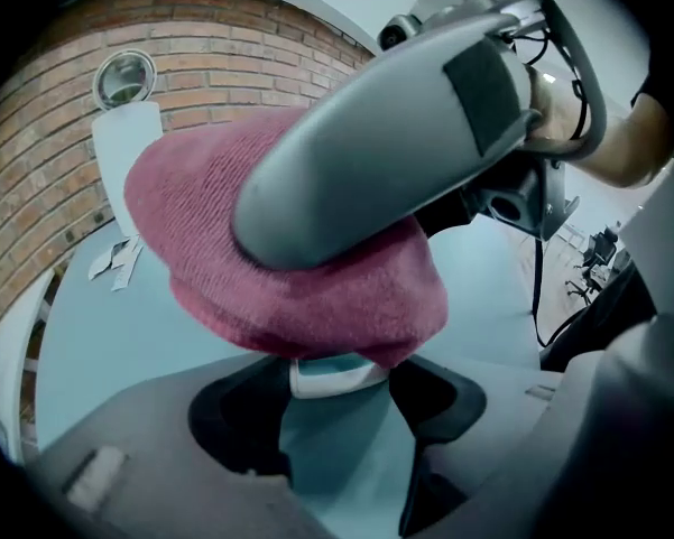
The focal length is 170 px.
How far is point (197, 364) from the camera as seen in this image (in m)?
0.086

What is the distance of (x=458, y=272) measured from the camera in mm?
171

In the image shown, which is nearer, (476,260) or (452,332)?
(452,332)

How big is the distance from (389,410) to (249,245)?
0.363ft

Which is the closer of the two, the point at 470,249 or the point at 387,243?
the point at 387,243

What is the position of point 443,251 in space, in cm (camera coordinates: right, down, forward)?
(14.0, -2.3, 20.1)

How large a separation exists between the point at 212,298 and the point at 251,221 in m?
0.030

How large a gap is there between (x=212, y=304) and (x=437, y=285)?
3.82 inches

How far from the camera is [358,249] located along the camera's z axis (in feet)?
0.197

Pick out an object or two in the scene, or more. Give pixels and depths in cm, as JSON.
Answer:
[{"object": "remote control", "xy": [332, 378], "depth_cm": 8.0}]

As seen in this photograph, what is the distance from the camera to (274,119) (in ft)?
0.142

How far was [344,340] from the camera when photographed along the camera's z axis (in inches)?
2.40

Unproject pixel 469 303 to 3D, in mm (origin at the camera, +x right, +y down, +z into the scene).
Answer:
(127, 33, 138)

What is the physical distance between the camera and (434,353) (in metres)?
0.104

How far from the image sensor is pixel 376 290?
0.061m

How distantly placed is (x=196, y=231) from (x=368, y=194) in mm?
52

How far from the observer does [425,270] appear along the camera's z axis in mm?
72
